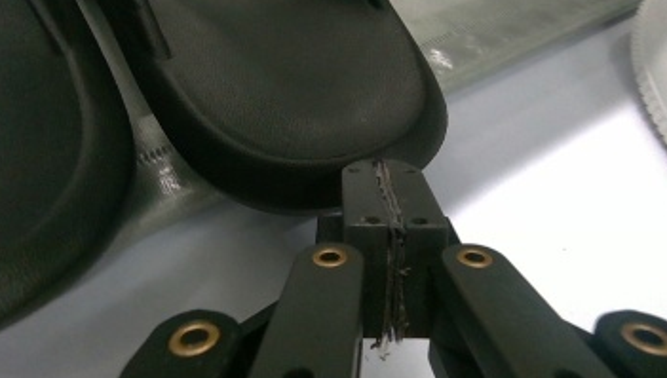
Is the spot at (487,225) or is the spot at (61,306) the farther one from the camera? Answer in a sentence.
Answer:
The spot at (487,225) is more distant.
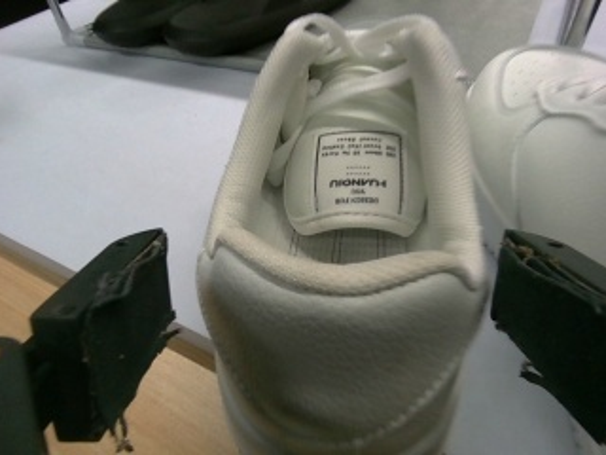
Is the spot at (86,156) or is the spot at (555,256) the farther one from the camera? Answer in a sentence.
Answer:
The spot at (86,156) is more distant.
